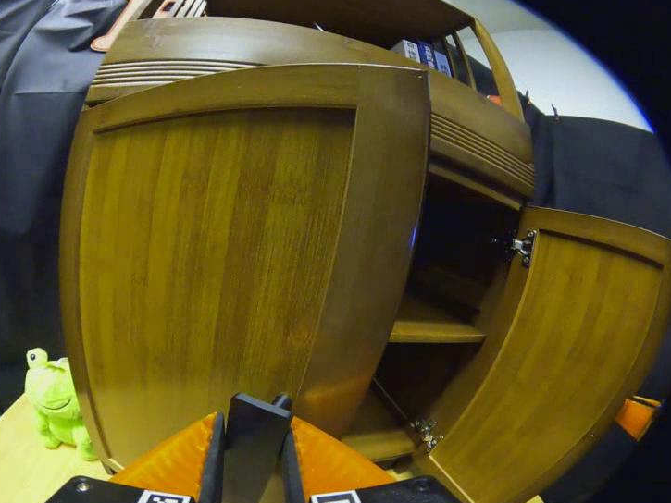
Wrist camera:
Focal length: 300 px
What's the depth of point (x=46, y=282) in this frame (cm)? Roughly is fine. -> Around 37 centimeters
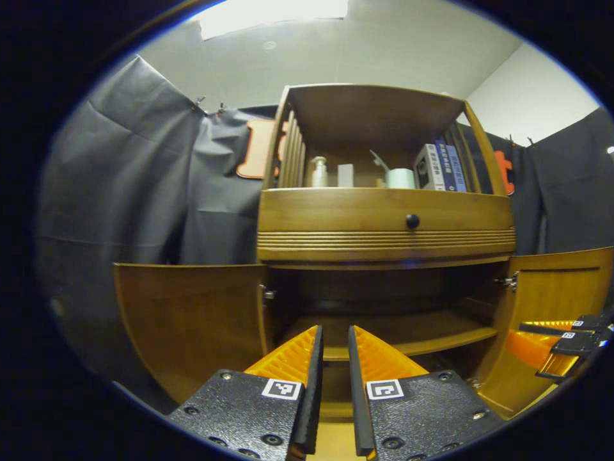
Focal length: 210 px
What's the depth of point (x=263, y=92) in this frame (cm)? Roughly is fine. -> Around 127 centimeters
